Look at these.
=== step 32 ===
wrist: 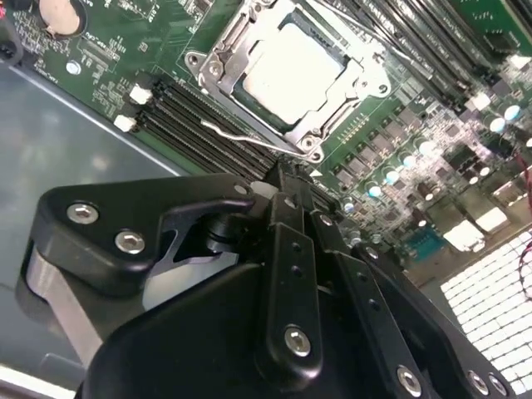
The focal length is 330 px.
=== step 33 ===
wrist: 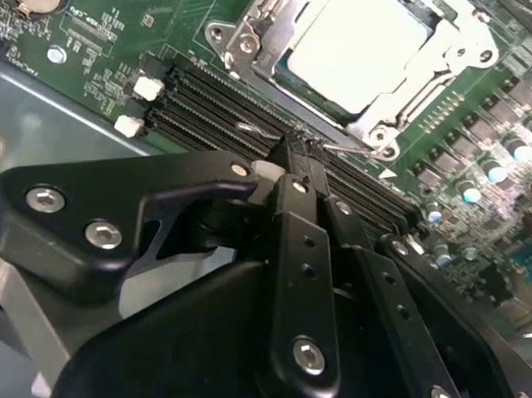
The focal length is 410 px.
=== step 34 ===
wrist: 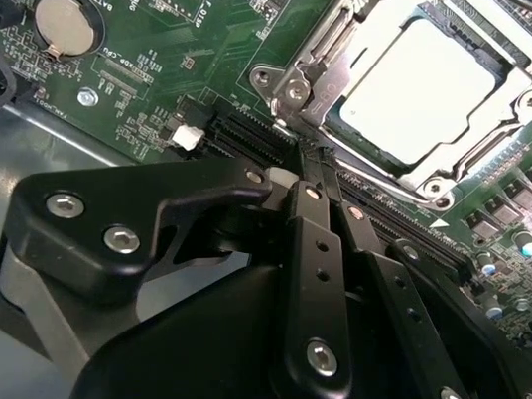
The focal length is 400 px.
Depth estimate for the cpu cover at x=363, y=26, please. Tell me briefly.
Roughly 12.4 cm.
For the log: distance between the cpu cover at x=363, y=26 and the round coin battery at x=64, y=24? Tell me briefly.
Somewhere around 10.1 cm.
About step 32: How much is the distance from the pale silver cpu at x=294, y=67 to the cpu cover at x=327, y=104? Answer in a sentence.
It comes to 2.9 cm.
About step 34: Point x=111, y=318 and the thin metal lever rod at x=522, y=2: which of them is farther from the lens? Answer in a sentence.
The thin metal lever rod at x=522, y=2 is further away.
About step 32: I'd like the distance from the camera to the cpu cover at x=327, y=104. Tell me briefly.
18.9 cm.
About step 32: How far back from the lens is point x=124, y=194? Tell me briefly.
8.2 cm.
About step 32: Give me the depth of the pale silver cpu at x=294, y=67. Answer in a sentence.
I'd say 17.7 cm.
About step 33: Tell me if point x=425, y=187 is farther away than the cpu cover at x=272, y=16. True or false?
True
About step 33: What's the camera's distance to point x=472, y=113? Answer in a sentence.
It's 17.5 cm away.
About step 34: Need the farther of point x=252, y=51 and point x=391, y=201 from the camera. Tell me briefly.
Farther: point x=391, y=201
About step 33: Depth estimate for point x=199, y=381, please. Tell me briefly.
Somewhere near 6.0 cm.
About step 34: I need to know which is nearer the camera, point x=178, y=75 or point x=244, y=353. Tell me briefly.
Point x=244, y=353.
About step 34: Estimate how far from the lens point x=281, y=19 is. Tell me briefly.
Estimated at 13.2 cm.
